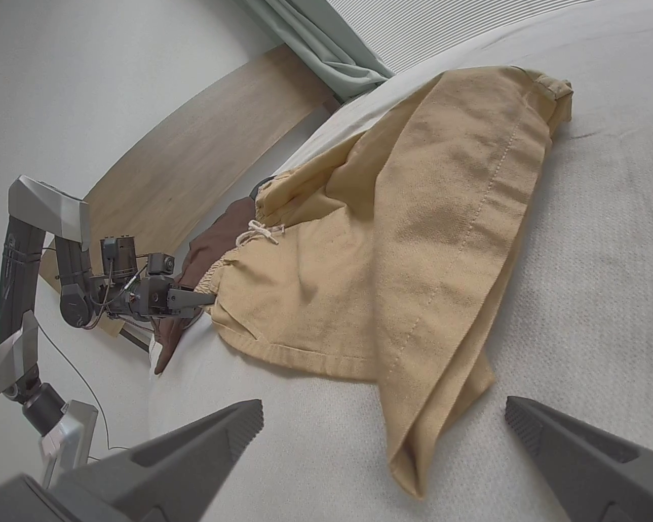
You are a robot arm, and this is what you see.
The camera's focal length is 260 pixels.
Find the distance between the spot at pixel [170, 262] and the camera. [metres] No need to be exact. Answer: Somewhere near 0.39 metres.
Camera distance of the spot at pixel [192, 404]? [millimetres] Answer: It's about 273 millimetres away.
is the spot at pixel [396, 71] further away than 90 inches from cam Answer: nope
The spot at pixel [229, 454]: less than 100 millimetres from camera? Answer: yep
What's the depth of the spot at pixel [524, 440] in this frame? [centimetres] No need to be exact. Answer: The camera is 6 centimetres from the spot at pixel [524, 440].
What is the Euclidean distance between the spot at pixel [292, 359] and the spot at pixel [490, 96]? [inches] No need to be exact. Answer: Close to 8 inches.
